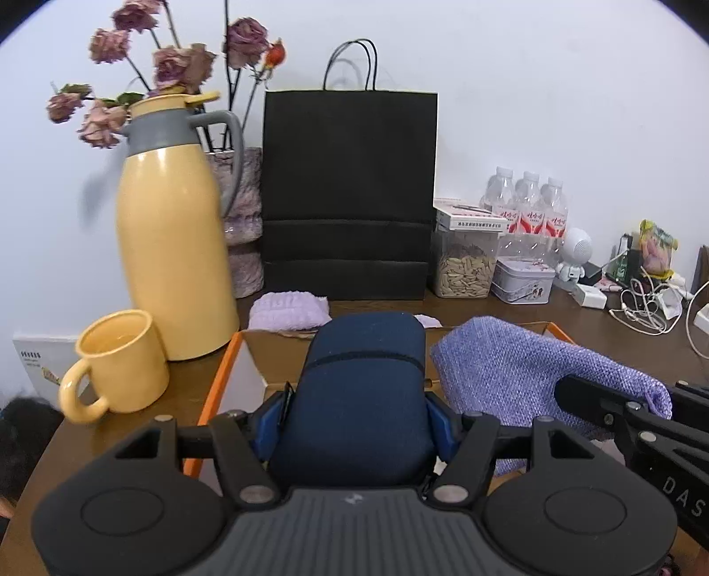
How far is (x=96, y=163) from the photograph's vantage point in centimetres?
46.8

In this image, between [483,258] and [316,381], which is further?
[483,258]

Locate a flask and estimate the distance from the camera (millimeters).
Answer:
[173,239], 308 millimeters

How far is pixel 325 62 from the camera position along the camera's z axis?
43.6cm

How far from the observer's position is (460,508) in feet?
0.184

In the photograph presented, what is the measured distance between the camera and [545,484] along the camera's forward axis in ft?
0.188

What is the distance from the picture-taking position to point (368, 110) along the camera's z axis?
397mm

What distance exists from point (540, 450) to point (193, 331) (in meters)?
0.372

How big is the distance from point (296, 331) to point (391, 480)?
219mm

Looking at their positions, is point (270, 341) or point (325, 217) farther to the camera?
point (325, 217)

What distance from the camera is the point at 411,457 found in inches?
4.32

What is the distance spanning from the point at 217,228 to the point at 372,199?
225 millimetres

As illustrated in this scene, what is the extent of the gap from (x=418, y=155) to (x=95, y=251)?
0.690 metres

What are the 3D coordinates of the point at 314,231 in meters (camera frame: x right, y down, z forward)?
(-0.060, -0.132, 0.478)

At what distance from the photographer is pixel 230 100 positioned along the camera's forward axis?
13.55 inches

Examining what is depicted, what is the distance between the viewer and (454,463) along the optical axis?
0.239ft

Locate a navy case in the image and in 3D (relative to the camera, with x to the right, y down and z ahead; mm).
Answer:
[364, 380], at (4, 25, 134)

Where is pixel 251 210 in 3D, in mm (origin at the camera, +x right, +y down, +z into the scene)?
(-156, -164, 459)

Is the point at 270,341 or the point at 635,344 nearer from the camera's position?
the point at 270,341

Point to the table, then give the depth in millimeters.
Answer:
(598, 336), 432 millimeters

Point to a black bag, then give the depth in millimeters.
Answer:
(350, 190), 452 millimeters

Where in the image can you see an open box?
(231, 354)
